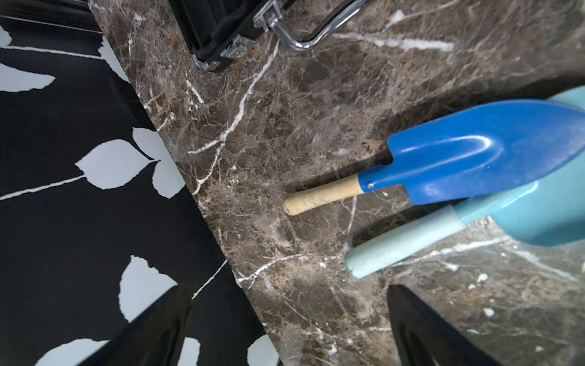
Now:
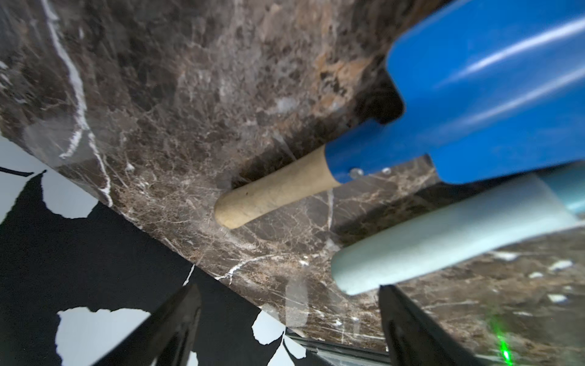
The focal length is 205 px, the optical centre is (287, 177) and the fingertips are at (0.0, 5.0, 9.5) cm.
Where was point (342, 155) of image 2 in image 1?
[365, 176]
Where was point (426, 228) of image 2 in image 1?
[403, 228]
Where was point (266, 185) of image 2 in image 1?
[322, 188]
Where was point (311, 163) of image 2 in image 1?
[350, 178]
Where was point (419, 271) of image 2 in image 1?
[396, 253]
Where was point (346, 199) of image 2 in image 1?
[362, 211]
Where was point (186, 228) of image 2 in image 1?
[243, 221]
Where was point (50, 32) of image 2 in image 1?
[242, 97]
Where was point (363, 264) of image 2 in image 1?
[366, 250]
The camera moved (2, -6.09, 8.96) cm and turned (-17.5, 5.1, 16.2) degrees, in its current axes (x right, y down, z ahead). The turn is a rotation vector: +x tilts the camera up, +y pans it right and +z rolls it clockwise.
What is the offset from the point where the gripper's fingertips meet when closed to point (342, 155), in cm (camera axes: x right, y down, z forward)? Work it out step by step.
Same point in image 1: (365, 176)
Lens distortion: small
Corrected for the turn = (365, 176) rotated by (17.5, -5.1, -16.2) degrees = (337, 93)
Parallax in y = 93 - 155 = -62 px
Pixels from centre = 93 - 177 = -84 px
Depth = (focal length * move down - pixels from centre * move ahead) / parallax = (205 * (-6.09) - (-84) * 8.96) / (-62) = (-1248.45 - (-752.64)) / (-62) = -495.81 / (-62) = 8.0 cm
Right of the camera = (x - centre x) * depth / focal length = (342 - 287) * 8.0 / 205 = 2.1 cm
Down from the camera = (y - centre y) * depth / focal length = (155 - 177) * 8.0 / 205 = -0.9 cm
From the fingertips = (right, down, depth) - fingertips = (2.1, -0.9, 8.0) - (0.0, 5.0, 9.5) = (2.1, -5.9, -1.5) cm
Between the fingers? no
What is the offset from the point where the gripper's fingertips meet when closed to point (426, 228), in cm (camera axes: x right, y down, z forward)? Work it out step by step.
Same point in image 1: (403, 228)
Lens distortion: small
Corrected for the turn = (403, 228) rotated by (17.5, -5.1, -16.2) degrees = (380, 134)
Parallax in y = 134 - 228 = -94 px
Pixels from centre = 134 - 177 = -43 px
Depth = (focal length * move down - pixels from centre * move ahead) / parallax = (205 * (-6.09) - (-43) * 8.96) / (-94) = (-1248.45 - (-385.28)) / (-94) = -863.17 / (-94) = 9.2 cm
Right of the camera = (x - centre x) * depth / focal length = (426 - 287) * 9.2 / 205 = 6.2 cm
Down from the camera = (y - centre y) * depth / focal length = (228 - 177) * 9.2 / 205 = 2.3 cm
From the fingertips = (right, down, depth) - fingertips = (6.2, 2.3, 9.2) - (0.0, 5.0, 9.5) = (6.2, -2.7, -0.3) cm
Between the fingers? no
